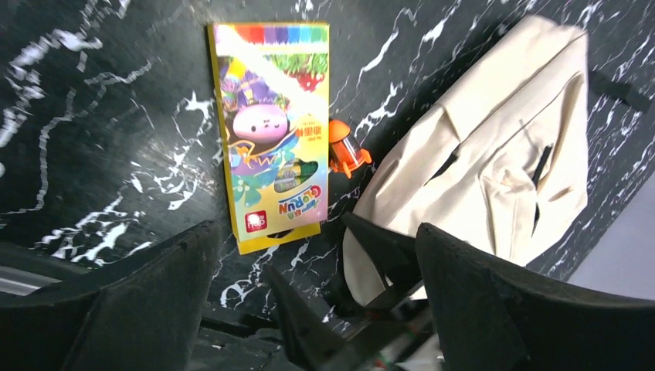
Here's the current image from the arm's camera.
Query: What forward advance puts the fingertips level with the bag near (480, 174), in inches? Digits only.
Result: 6.0
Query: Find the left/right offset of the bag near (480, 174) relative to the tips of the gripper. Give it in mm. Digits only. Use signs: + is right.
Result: 169
